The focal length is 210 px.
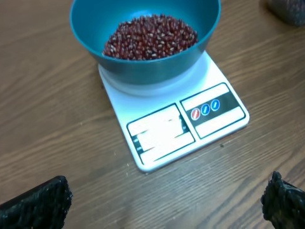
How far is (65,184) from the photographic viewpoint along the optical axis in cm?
9.8

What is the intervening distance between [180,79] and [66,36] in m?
0.24

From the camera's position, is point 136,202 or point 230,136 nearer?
point 136,202

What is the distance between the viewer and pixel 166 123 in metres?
0.26

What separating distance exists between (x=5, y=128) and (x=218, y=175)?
28.9 cm

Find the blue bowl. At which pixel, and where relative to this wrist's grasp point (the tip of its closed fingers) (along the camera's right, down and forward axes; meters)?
(152, 70), offset (-0.008, -0.078, 0.114)

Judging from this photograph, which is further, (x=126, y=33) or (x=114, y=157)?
(x=126, y=33)

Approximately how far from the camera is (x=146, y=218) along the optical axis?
0.742 feet

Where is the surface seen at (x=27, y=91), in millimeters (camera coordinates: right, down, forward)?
(-187, -34, 326)

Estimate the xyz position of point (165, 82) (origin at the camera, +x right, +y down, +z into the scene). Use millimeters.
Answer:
(16, -37, 243)

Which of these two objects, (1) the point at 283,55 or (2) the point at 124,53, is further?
(1) the point at 283,55

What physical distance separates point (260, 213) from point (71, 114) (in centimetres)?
26.8

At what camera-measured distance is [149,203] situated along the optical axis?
0.23 m

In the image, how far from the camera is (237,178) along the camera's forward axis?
23.3 cm

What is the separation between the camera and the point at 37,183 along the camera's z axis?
258 mm

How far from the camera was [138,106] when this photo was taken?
0.873ft

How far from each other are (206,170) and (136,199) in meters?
0.09

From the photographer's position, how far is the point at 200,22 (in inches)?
10.61
